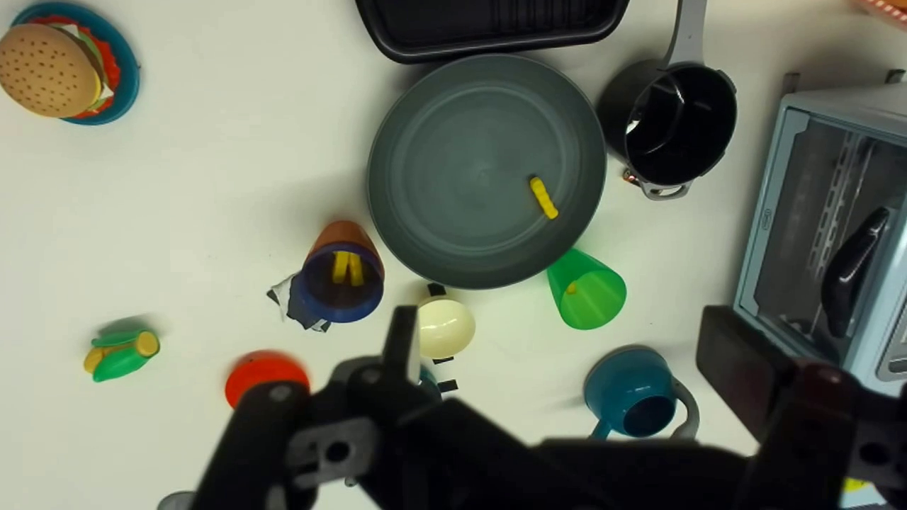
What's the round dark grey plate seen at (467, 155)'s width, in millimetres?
246 mm
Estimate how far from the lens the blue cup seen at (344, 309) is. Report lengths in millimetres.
491 mm
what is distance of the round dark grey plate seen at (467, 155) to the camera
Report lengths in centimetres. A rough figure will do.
54 cm
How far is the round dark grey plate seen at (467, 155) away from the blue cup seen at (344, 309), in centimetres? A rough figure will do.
20 cm
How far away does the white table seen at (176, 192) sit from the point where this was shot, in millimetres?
509 mm
